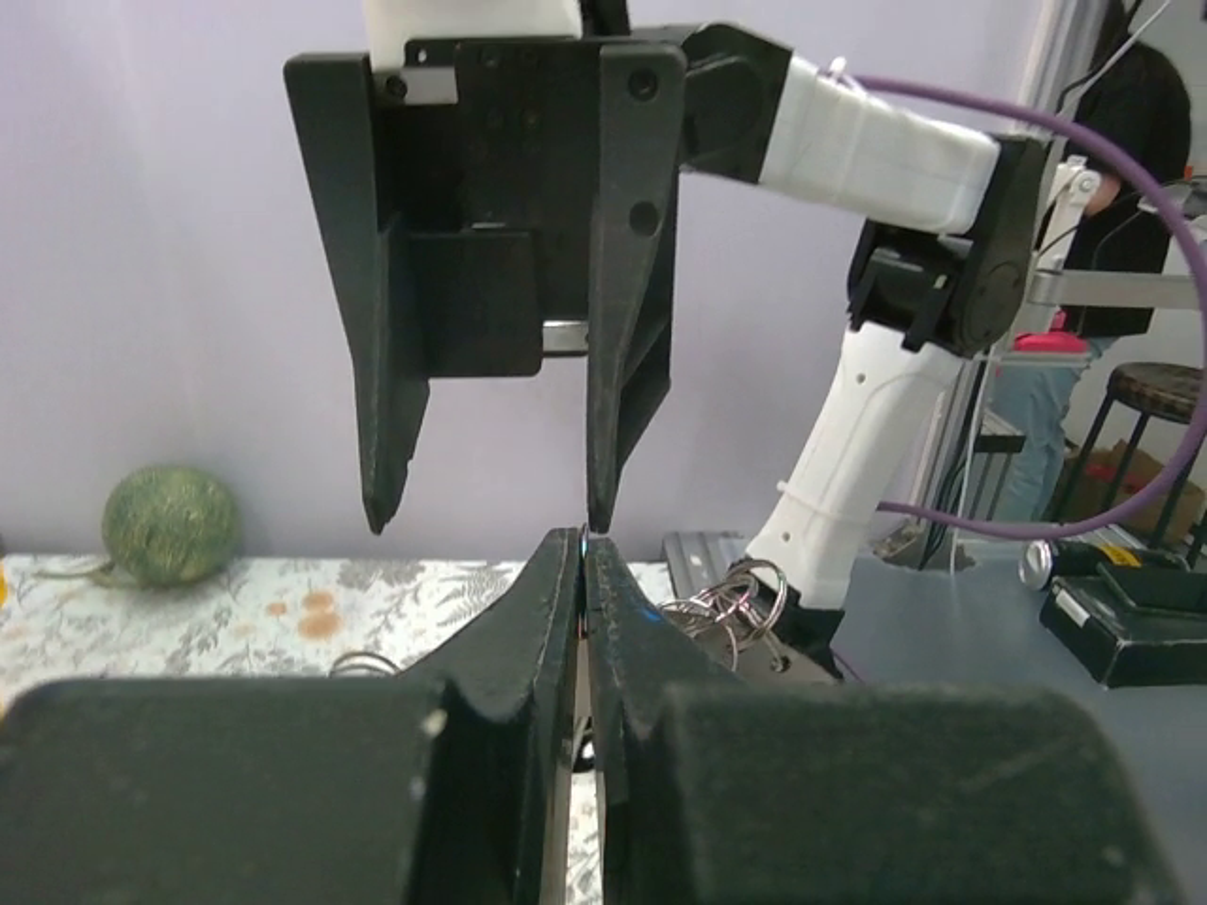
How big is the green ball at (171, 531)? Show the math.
True span ≈ 11.4 cm
Edge pixels: (171, 466), (171, 585)
Span in the image = 585 - 466 = 119 px
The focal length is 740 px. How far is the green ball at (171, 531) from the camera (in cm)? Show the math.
Distance = focal length * true span / span in the image = 740 * 11.4 / 119 = 70.9 cm
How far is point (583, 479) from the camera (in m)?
0.817
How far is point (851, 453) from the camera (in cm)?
49.1
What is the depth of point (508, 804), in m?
0.050
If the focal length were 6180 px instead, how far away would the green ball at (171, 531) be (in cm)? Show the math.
Distance = focal length * true span / span in the image = 6180 * 11.4 / 119 = 592.0 cm
